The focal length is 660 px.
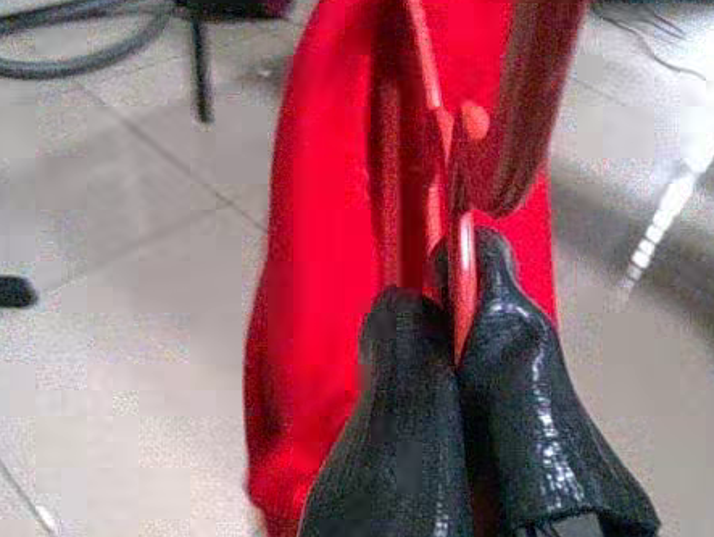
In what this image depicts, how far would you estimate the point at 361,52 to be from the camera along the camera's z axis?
0.151m

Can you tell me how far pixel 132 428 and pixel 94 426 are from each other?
0.050 m

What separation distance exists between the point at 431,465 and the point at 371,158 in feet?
0.319

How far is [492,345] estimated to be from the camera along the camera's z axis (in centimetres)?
7.2

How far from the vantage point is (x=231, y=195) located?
49.98 inches

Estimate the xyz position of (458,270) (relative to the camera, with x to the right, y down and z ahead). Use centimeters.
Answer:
(1.3, 0.0, 8.3)

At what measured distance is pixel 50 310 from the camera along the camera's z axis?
103.7 centimetres

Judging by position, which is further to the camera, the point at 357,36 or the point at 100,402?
the point at 100,402

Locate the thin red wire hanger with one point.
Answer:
[466, 278]

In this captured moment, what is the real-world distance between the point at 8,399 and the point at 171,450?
0.236 m

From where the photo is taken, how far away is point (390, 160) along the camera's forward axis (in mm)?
145

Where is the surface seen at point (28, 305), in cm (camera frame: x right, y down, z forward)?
(-50.1, 5.8, 103.8)

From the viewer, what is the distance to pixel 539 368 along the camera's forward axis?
6.8 cm

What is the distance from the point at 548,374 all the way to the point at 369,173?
3.44 inches

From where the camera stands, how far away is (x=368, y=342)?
81 millimetres

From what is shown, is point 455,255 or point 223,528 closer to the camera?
point 455,255

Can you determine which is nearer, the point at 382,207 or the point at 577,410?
the point at 577,410

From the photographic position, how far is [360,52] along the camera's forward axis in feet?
0.494
